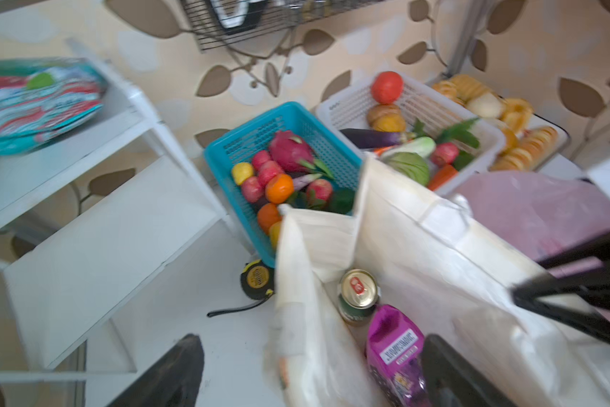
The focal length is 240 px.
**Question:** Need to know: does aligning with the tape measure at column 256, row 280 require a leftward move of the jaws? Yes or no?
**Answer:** Yes.

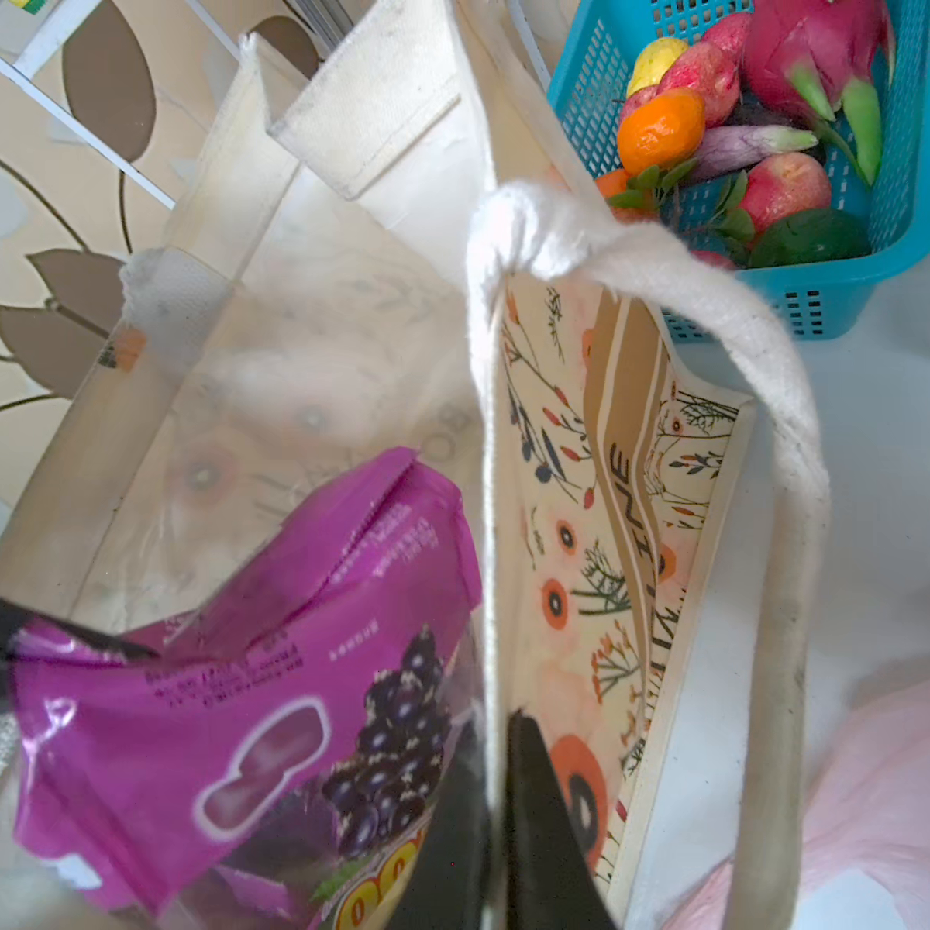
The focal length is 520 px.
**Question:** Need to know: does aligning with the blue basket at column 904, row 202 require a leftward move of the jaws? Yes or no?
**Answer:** No.

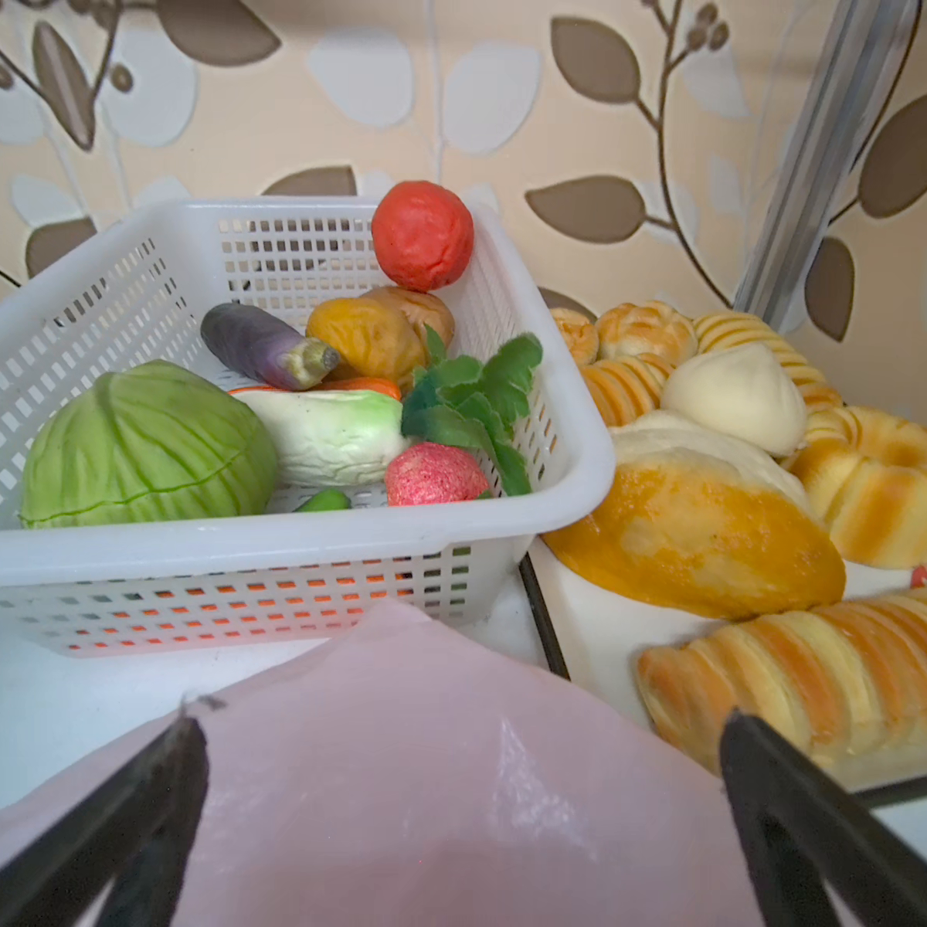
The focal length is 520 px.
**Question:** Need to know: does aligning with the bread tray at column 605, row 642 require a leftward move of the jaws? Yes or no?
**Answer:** No.

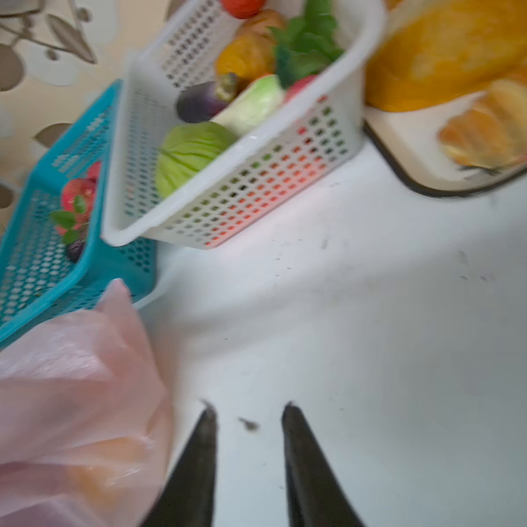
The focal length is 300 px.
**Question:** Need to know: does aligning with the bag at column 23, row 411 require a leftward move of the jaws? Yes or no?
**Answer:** Yes.

